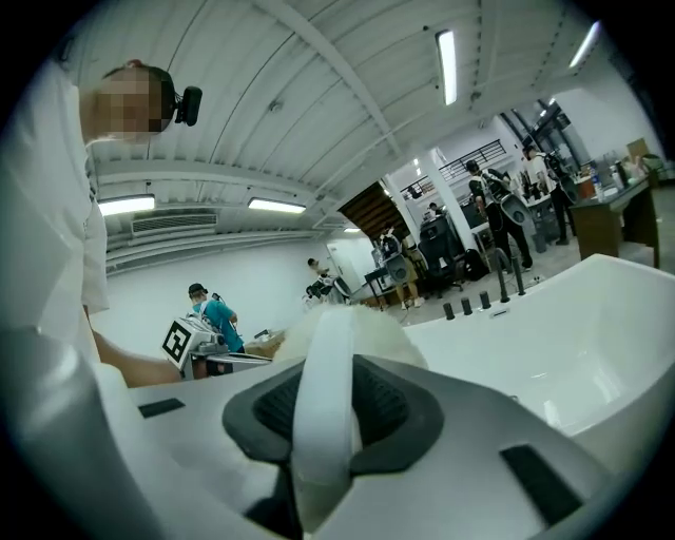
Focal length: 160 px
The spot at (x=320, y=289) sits 3.10 meters from the camera.
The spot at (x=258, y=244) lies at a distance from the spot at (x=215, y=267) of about 1.12 meters.
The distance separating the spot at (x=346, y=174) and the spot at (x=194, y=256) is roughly 3.28 meters.
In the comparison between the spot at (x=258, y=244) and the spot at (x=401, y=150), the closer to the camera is the spot at (x=401, y=150).
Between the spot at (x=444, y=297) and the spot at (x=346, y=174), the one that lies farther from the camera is the spot at (x=346, y=174).
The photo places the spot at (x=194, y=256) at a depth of 2.25 meters.
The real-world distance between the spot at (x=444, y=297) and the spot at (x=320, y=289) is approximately 2.23 meters.
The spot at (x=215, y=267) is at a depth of 2.50 meters.
